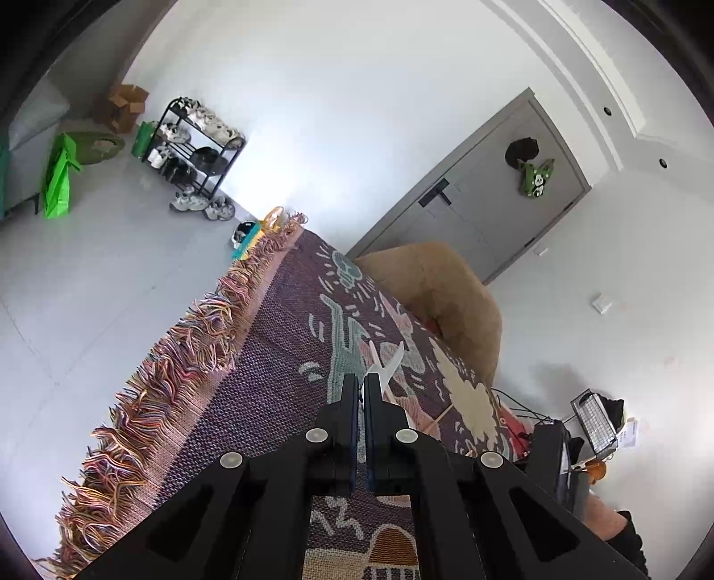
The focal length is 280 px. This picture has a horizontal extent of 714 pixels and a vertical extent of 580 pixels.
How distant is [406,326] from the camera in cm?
55.8

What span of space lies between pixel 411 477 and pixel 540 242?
81.90 inches

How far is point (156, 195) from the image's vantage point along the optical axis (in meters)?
1.204

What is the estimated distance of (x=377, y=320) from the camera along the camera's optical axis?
48.1 cm

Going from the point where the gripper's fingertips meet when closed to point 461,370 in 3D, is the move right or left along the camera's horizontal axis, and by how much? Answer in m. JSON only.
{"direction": "right", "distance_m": 0.251}

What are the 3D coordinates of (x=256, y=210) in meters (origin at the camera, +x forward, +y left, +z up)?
(1.694, 0.701, 0.682)

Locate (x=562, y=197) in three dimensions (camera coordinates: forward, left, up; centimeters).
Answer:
(145.0, -145.3, 81.1)

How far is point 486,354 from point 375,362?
568mm

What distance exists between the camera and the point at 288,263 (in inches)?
14.96

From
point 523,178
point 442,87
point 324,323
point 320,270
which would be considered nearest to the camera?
point 324,323

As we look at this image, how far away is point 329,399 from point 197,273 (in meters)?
1.192

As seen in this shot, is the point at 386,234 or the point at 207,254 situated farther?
the point at 386,234

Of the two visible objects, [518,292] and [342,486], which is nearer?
[342,486]

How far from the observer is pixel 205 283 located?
1168mm

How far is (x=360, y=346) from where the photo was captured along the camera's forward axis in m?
0.387

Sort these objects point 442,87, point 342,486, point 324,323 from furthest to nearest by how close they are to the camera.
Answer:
point 442,87
point 324,323
point 342,486

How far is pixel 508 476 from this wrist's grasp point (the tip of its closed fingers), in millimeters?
85

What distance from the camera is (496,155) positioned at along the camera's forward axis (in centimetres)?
138.0

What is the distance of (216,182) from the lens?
59.68 inches

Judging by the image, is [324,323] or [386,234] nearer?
[324,323]

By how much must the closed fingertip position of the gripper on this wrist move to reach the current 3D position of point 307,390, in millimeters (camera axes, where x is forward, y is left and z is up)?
(133, 52, -45)

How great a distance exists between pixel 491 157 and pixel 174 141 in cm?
204.0

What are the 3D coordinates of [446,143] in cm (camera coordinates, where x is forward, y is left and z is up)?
(138.8, -52.6, 101.4)

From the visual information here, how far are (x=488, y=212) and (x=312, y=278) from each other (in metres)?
1.626

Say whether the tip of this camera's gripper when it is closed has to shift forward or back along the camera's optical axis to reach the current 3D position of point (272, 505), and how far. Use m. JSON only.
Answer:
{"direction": "back", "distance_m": 0.081}

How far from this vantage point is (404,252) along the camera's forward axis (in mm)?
766

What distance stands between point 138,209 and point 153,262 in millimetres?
419
